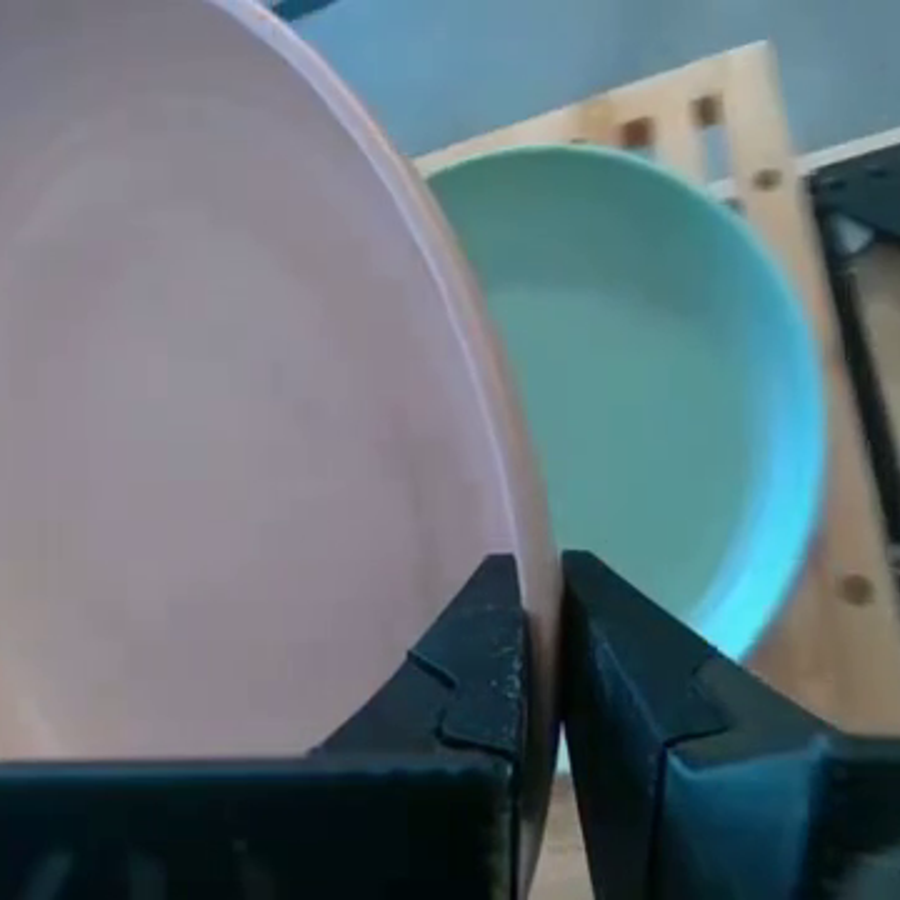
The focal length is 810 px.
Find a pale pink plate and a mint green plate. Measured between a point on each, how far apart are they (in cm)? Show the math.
Pale pink plate: at (183, 471), depth ≈ 15.8 cm
Mint green plate: at (651, 321), depth ≈ 25.3 cm
Gap across the image ≈ 12.2 cm
Depth gap = 25.3 − 15.8 = 9.5 cm
Straight-line distance = √(gap across the image² + depth gap²) = √(12.2² + 9.5²) = 15.5 cm
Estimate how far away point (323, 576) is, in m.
0.14
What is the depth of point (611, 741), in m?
0.07
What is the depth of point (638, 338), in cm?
25.5
